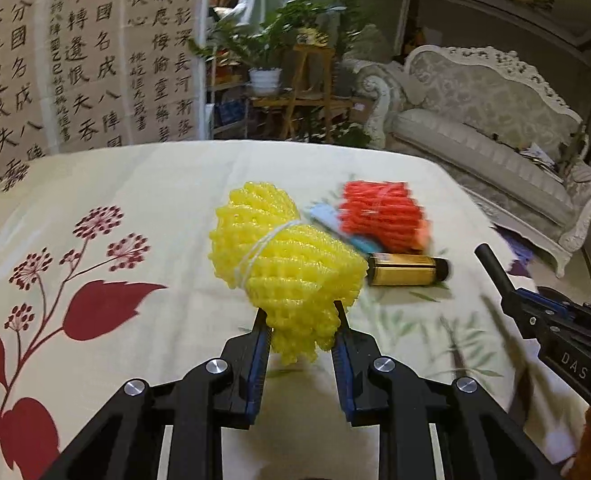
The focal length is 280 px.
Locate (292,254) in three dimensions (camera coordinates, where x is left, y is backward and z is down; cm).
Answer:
(0.1, -10.6, 0.6)

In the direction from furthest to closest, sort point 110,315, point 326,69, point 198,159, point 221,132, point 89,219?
1. point 221,132
2. point 326,69
3. point 198,159
4. point 89,219
5. point 110,315

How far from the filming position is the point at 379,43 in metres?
3.042

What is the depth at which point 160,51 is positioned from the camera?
0.746m

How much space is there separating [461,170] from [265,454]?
170.3 cm

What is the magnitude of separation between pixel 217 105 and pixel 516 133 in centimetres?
205.5

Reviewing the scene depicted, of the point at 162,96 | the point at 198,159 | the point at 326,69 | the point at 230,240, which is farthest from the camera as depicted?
the point at 326,69

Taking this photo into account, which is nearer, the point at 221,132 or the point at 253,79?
the point at 253,79

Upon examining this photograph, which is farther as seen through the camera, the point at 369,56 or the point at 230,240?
the point at 369,56

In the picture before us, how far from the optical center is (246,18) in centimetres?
103.5

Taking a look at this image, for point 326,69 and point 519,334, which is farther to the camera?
point 326,69

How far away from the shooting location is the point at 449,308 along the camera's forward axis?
18.8cm

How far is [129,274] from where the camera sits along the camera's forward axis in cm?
18.3

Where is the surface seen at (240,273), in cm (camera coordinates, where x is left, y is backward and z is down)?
(2.2, -11.0, 1.4)

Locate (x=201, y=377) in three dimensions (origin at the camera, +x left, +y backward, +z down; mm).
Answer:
(27, -69, 39)

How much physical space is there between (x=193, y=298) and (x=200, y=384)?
0.387 feet

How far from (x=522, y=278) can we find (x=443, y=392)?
0.821ft

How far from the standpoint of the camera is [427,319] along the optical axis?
180 mm

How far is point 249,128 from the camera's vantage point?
1591 millimetres

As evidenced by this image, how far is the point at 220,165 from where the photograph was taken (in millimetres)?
322

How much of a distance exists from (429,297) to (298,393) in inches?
4.97

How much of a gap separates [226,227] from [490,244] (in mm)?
287

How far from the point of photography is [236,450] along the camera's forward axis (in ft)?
0.351
